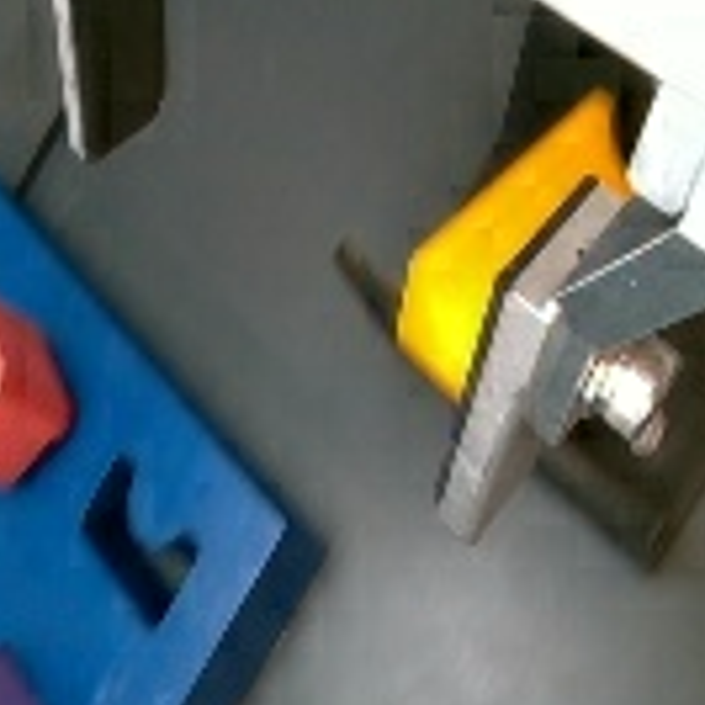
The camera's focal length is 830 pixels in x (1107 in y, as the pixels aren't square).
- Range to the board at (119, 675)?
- roughly 307 mm
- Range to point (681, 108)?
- roughly 99 mm
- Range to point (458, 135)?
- roughly 369 mm
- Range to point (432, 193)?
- roughly 367 mm
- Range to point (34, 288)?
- roughly 360 mm
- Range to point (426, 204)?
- roughly 367 mm
